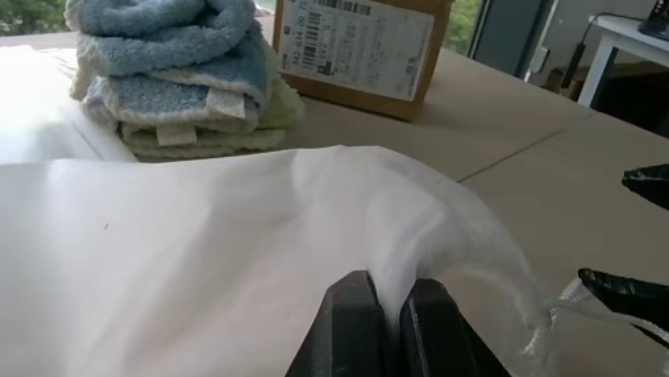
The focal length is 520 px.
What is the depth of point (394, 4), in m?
0.407
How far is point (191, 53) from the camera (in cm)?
32.5
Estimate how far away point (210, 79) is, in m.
0.324
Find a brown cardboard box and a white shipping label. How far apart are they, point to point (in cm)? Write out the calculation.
Brown cardboard box: at (362, 0), depth ≈ 40.9 cm
White shipping label: at (348, 41), depth ≈ 42.9 cm
Difference across the image ≈ 2.7 cm
Depth difference = 42.9 - 40.9 = 2.0 cm
Straight-line distance = sqrt(difference across the image^2 + depth difference^2) = sqrt(2.7^2 + 2.0^2) = 3.4 cm
